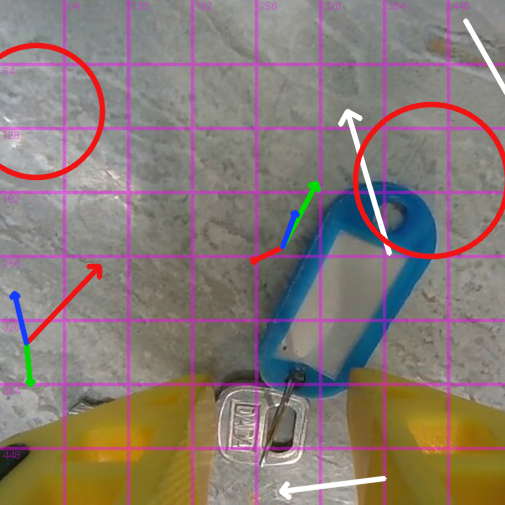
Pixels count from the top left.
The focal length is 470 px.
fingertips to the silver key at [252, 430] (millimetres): 20
